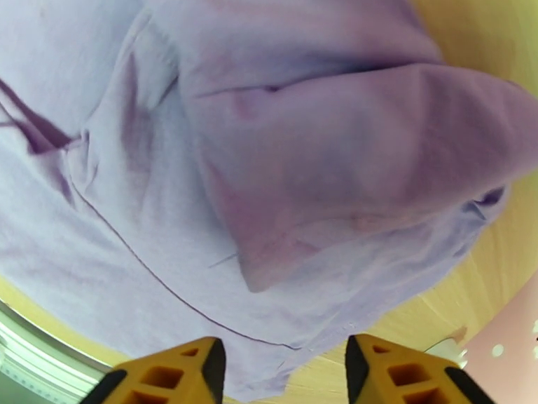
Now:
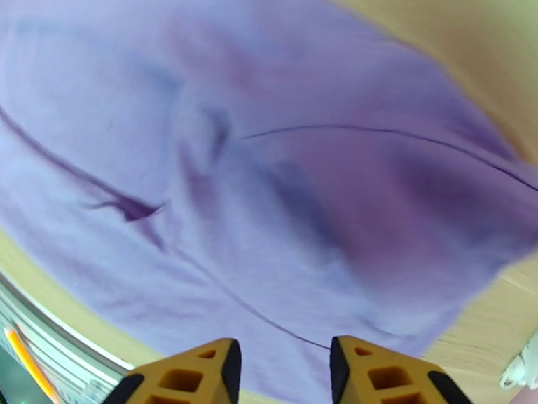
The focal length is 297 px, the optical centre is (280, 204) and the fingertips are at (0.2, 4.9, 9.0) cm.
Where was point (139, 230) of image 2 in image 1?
[43, 168]
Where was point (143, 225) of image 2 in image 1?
[49, 162]
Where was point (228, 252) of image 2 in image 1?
[149, 218]
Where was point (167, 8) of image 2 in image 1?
out of view
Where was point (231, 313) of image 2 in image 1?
[141, 287]
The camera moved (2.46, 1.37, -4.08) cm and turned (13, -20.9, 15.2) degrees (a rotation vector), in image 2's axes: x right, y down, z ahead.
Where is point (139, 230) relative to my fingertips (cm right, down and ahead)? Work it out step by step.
Same point in image 1: (43, 168)
Lens distortion: too large to triangulate
Depth: about 14.6 cm
Right of the camera: about -7.6 cm
Down from the camera: about 1.4 cm
From the fingertips = (right, down, depth) - fingertips = (-7.6, 1.4, 14.6) - (0.2, 4.9, 9.0) = (-7.8, -3.5, 5.6) cm
If I closed now, would that point be between the fingertips? no
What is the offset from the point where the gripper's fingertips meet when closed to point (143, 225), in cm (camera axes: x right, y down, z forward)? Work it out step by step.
Same point in image 1: (49, 162)
Lens distortion: too large to triangulate
Depth: about 14.7 cm
Right of the camera: about -7.4 cm
Down from the camera: about 1.1 cm
From the fingertips = (right, down, depth) - fingertips = (-7.4, 1.1, 14.7) - (0.2, 4.9, 9.0) = (-7.6, -3.8, 5.7) cm
If I closed now, would that point be between the fingertips? no
